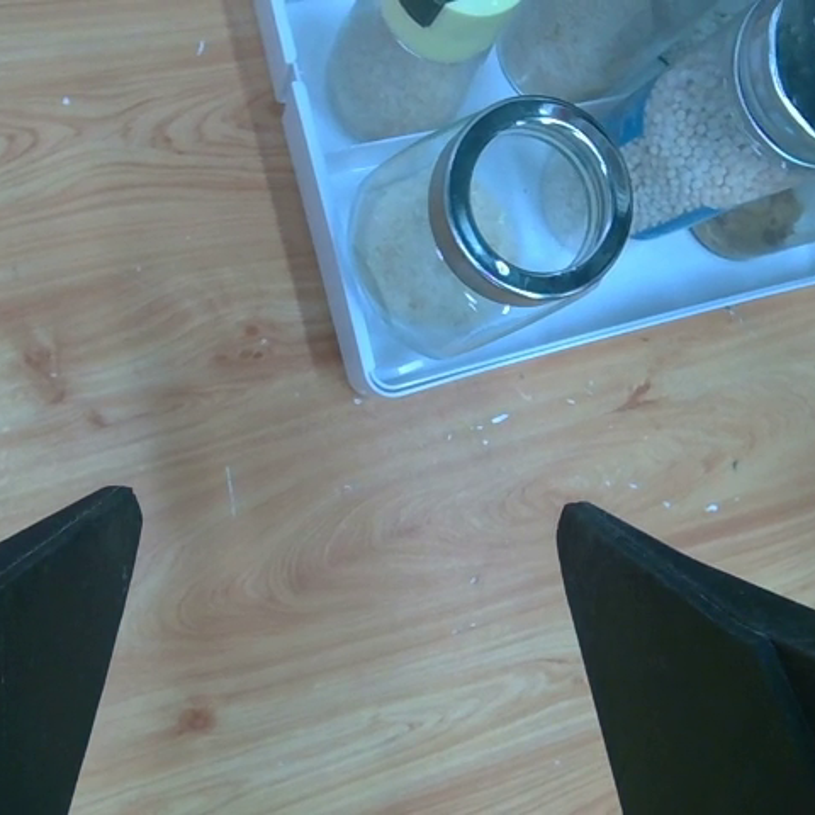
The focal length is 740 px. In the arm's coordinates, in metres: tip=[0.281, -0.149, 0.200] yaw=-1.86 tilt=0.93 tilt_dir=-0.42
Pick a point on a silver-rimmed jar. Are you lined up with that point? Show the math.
Silver-rimmed jar: pixel (533, 194)
Where the gripper would land if lowered vertically: (272, 474)
Error right in the picture: about 0.077 m
Error up in the picture: about 0.099 m
Picture right, in the arm's axes = (cos(yaw), sin(yaw)) = (cos(-1.86), sin(-1.86)) = (-0.285, -0.958)
Picture up, in the arm's axes = (-sin(yaw), cos(yaw)) = (0.958, -0.285)
Move = error right * picture right + error up * picture up = 0.077 * (-0.285, -0.958) + 0.099 * (0.958, -0.285) = (0.073, -0.102) m
New position = tip + move = (0.281, -0.149) + (0.073, -0.102) = (0.354, -0.251) m
Length of the move = sqrt(0.073^2 + (-0.102)^2) = 0.125 m
Lined up (within 0.02 m)? 0.125 >= 0.02, so no
